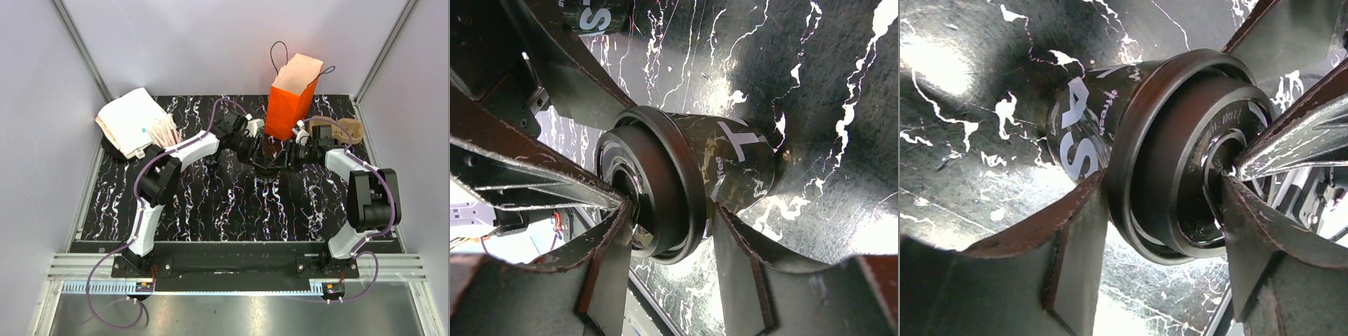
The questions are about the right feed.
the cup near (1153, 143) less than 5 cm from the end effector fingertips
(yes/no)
Yes.
